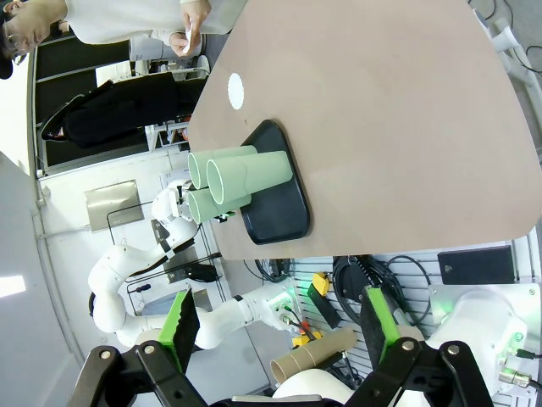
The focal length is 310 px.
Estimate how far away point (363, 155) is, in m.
0.441
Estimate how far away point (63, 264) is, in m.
3.561
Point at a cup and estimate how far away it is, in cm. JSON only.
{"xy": [234, 177], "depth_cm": 54.6}
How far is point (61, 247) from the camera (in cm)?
359.2
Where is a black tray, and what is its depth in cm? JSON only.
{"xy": [277, 216], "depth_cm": 73.1}
